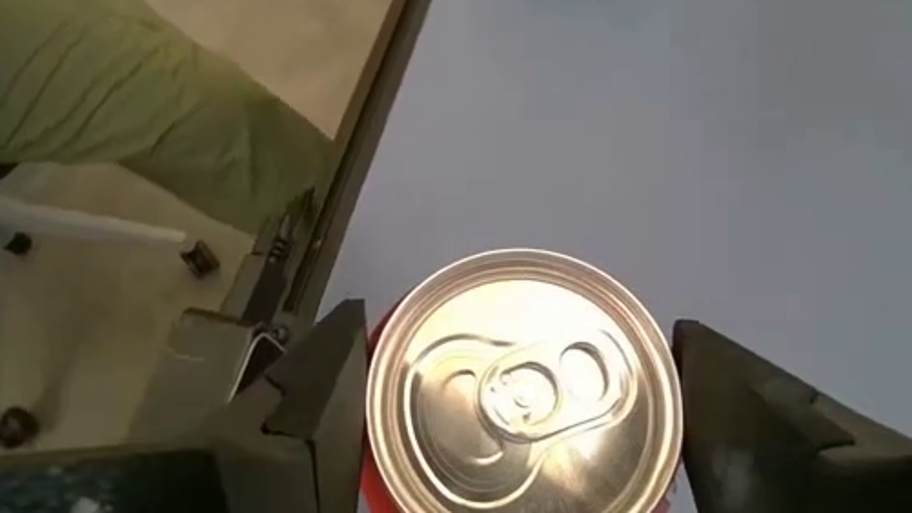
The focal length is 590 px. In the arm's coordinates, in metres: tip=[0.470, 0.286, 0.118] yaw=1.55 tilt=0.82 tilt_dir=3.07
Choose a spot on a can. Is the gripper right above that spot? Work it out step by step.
Can: at (525, 390)
Spot straight below the gripper: (528, 346)
Offset right in the picture ≈ -0.004 m
Offset up in the picture ≈ -0.012 m
Picture right, in the arm's axes = (cos(yaw), sin(yaw)) = (cos(1.55), sin(1.55)) = (0.021, 1.000)
Picture up, in the arm's axes = (-sin(yaw), cos(yaw)) = (-1.000, 0.021)
Move = offset right × picture right + offset up × picture up = -0.004 × (0.021, 1.000) + (-0.012) × (-1.000, 0.021) = (0.012, -0.004) m
Goal = tip + move = (0.470, 0.286) + (0.012, -0.004) = (0.482, 0.282) m
Length of the move = √(0.012² + (-0.004)²) = 0.013 m
Lined up (within 0.02 m)? 0.013 < 0.02, so yes
